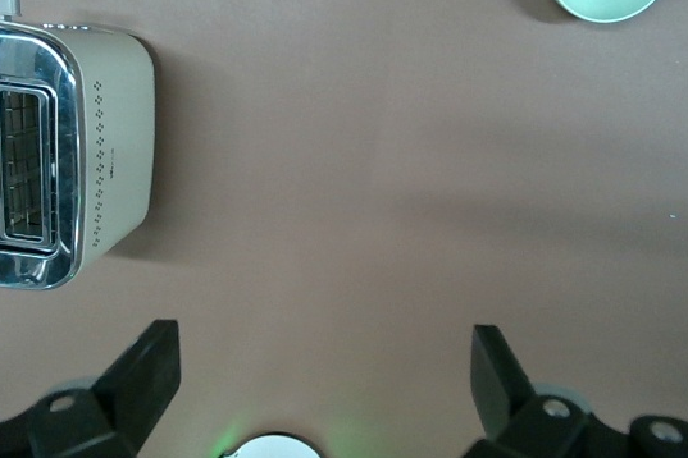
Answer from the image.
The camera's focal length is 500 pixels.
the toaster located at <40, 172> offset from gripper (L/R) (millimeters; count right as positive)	-283
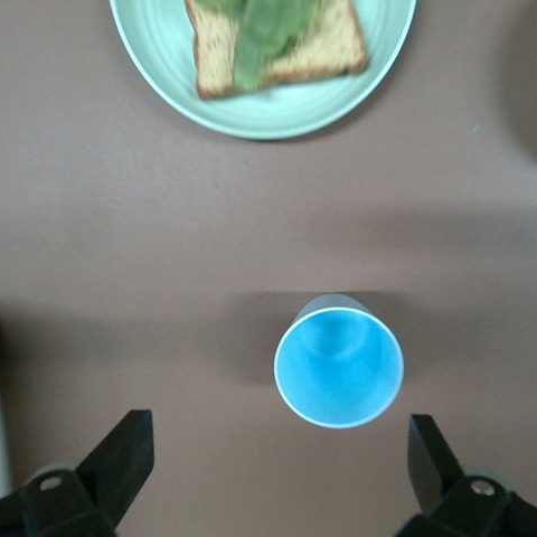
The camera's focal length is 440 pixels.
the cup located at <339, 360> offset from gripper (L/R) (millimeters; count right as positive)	+34
